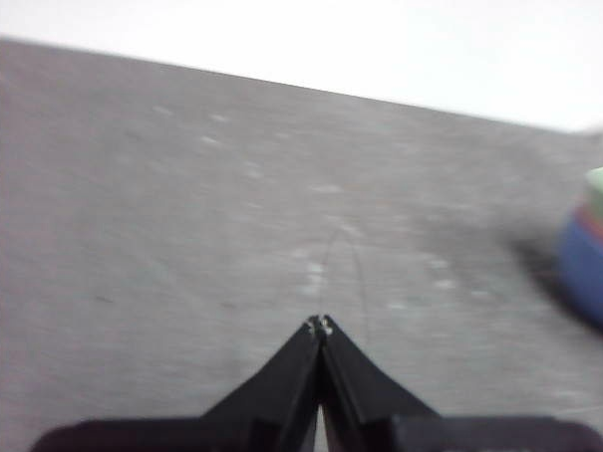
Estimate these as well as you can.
**Question:** How much space is there between your fingertips and the blue bowl at pixel (x=594, y=271)? Answer in a sentence.
**Answer:** Distance from the claw tips to the blue bowl at pixel (x=594, y=271) is estimated at 32.5 cm.

